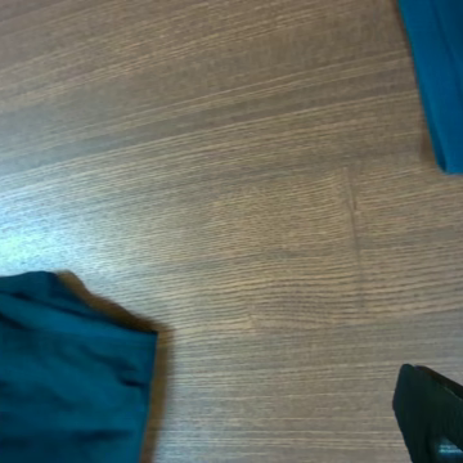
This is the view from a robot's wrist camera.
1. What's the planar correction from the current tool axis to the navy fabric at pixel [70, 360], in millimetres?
Left: 103 millimetres, down: 150 millimetres.
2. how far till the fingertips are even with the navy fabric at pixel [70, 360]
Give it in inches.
About 6.8 inches.
